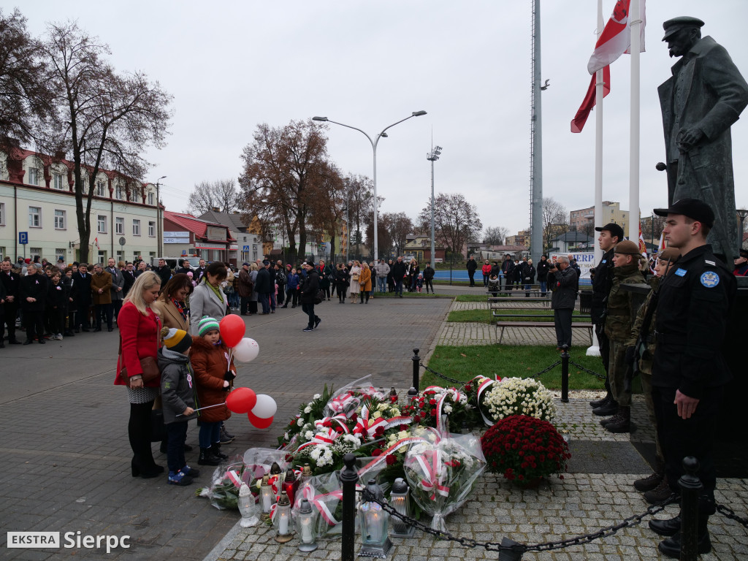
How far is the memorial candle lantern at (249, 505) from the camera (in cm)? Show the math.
Edges: (242, 483), (250, 526)
Real size ≈ 34.5 cm
Apparent size = sqrt((250 - 242)^2 + (526 - 483)^2) = 44 px
Focal length ≈ 530 px
Depth = focal length * real size / apparent size = 530 * 34.5 / 44 = 415.6 cm
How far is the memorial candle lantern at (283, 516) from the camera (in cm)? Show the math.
Edges: (282, 490), (284, 543)
Real size ≈ 38.8 cm
Apparent size = sqrt((284 - 282)^2 + (543 - 490)^2) = 53 px
Depth = focal length * real size / apparent size = 530 * 38.8 / 53 = 388.0 cm
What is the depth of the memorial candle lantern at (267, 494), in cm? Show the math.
Edges: (264, 475), (270, 513)
Real size ≈ 30.1 cm
Apparent size = sqrt((270 - 264)^2 + (513 - 475)^2) = 38 px
Depth = focal length * real size / apparent size = 530 * 30.1 / 38 = 419.8 cm
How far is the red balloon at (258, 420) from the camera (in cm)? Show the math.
Edges: (247, 415), (273, 420)
Real size ≈ 27.5 cm
Apparent size = sqrt((273 - 247)^2 + (420 - 415)^2) = 26 px
Depth = focal length * real size / apparent size = 530 * 27.5 / 26 = 560.6 cm
